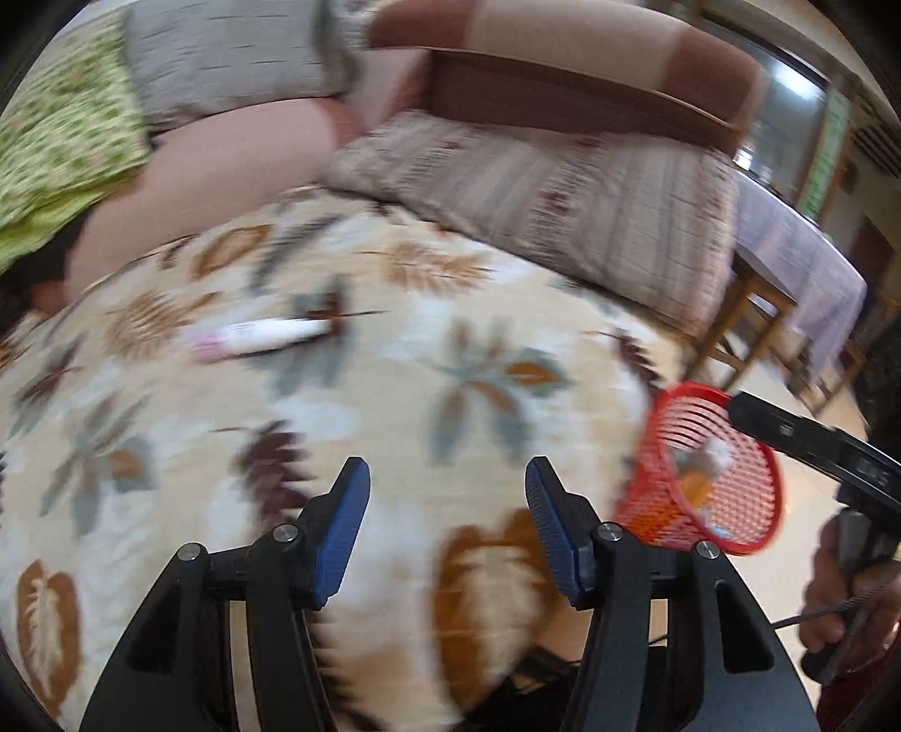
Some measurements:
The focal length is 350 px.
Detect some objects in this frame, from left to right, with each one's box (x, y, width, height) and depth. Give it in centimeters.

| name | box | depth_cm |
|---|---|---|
| white tube | [192, 318, 139, 44] | 28.5 |
| striped cushion | [325, 111, 411, 224] | 39.5 |

